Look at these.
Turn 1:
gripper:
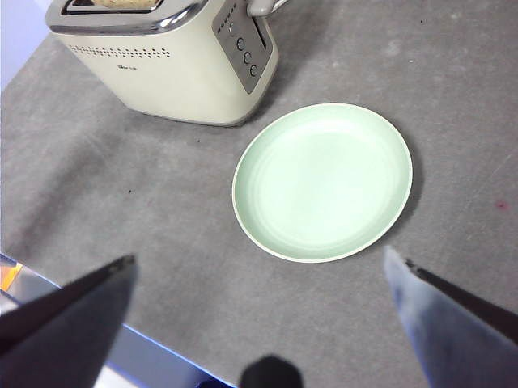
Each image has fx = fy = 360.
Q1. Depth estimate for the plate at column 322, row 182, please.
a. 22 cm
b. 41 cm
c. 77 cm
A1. b

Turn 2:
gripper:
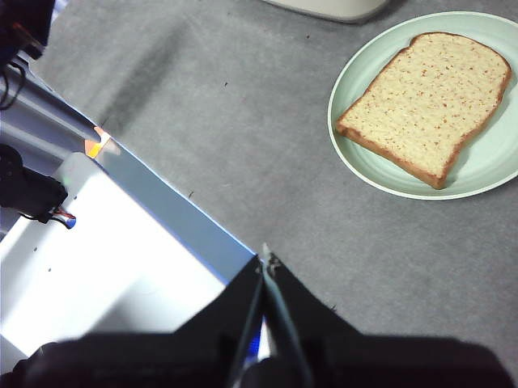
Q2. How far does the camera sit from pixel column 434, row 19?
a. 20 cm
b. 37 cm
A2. b

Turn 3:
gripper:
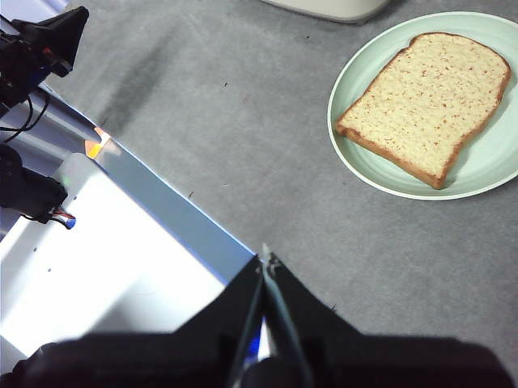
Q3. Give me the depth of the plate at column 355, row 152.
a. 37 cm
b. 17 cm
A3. a

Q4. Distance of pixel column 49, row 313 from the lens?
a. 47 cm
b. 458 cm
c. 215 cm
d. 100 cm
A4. a

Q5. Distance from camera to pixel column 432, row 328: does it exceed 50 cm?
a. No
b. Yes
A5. a

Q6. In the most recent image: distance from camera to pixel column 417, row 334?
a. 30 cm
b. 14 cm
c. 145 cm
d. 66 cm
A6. a

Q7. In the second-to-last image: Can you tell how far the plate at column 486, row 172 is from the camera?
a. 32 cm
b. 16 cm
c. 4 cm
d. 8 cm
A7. a

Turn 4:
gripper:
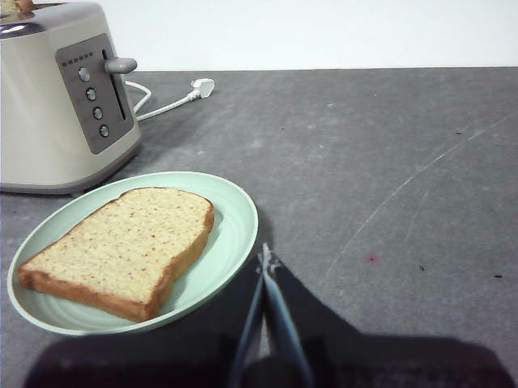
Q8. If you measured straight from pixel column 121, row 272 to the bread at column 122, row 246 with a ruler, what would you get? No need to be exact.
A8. 3 cm

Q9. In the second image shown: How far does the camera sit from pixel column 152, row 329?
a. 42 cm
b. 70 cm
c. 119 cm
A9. a

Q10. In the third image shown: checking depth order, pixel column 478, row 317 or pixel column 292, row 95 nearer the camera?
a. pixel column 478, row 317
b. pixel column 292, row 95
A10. a

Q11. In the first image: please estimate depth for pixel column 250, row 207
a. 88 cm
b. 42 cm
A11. b

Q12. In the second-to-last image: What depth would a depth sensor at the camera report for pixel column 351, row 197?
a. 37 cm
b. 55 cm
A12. a

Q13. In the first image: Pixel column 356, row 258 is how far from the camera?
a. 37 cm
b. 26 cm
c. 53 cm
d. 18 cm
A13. a

